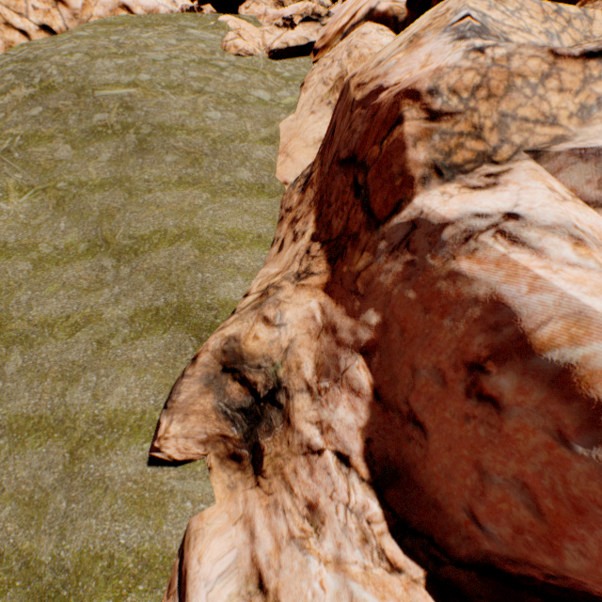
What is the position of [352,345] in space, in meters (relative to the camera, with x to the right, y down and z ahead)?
(0.94, 0.82, 5.50)

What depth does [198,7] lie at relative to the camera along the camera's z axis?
2245 centimetres

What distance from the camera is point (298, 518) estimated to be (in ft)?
18.0

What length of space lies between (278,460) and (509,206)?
601 centimetres

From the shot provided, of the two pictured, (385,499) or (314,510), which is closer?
(385,499)

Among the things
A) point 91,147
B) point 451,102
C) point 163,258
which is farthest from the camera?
point 91,147

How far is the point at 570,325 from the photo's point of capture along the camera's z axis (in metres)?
2.70

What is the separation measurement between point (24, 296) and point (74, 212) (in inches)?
148

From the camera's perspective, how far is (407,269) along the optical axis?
183 inches

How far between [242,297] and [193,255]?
98.3 inches

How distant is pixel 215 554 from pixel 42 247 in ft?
39.2

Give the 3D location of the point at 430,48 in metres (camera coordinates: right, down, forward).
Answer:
(2.34, -4.58, 5.46)

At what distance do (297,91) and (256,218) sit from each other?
30.8 feet

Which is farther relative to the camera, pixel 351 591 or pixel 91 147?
pixel 91 147

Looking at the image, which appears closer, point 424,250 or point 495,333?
point 495,333

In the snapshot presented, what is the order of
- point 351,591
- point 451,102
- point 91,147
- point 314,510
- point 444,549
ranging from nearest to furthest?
point 444,549
point 351,591
point 451,102
point 314,510
point 91,147

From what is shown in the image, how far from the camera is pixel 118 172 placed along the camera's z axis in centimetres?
1268

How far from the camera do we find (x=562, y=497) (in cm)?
266

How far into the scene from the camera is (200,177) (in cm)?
1255

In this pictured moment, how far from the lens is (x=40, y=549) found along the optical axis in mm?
7035

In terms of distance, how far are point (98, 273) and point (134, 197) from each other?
3432 millimetres

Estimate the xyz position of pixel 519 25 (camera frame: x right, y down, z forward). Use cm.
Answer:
(392, -493, 540)

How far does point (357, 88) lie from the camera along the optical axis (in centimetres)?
689
